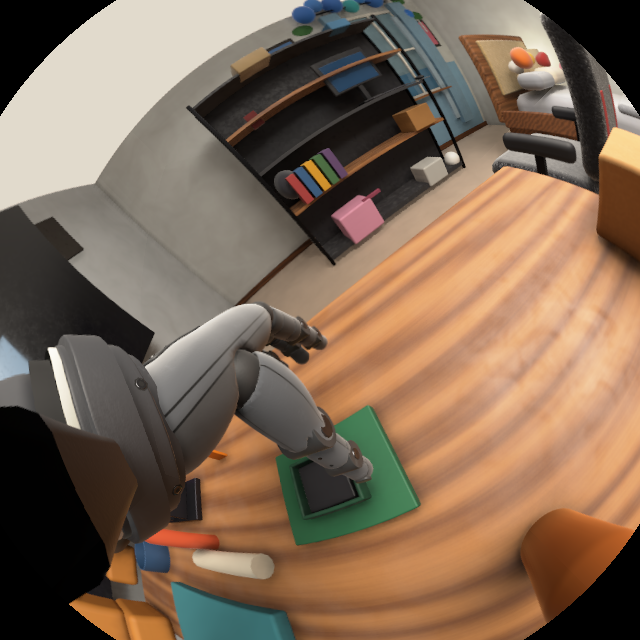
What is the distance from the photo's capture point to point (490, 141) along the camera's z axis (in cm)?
176.7

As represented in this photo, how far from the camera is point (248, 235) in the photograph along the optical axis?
2.494m

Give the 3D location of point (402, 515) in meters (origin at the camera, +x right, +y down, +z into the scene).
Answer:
(0.069, 0.163, 0.132)

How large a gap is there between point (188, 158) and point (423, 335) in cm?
279.9

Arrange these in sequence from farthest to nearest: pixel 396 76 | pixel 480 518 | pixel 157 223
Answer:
pixel 157 223 > pixel 396 76 > pixel 480 518

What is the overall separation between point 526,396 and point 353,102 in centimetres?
253.3

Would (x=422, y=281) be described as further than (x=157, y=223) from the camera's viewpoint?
No

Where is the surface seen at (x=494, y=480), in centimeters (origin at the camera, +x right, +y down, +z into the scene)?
(13.3, 12.2, 10.7)

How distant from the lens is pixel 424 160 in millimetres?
1805

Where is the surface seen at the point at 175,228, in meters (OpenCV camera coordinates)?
(-1.691, -1.071, 2.158)

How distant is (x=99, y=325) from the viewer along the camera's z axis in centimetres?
89.7

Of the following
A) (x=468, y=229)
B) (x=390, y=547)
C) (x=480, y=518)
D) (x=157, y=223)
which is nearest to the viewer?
(x=480, y=518)

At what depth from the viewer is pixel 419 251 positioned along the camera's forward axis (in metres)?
0.302

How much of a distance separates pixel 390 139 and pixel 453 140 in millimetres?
703

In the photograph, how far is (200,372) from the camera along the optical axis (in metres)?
0.062

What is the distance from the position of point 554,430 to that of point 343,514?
0.190 meters

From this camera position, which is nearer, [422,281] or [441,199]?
[422,281]

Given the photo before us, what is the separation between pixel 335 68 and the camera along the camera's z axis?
1.058 meters

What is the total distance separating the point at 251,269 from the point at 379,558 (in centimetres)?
291.5

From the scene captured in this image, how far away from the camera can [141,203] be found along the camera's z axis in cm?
183.1

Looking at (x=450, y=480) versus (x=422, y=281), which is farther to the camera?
(x=422, y=281)

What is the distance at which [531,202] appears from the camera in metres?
0.204
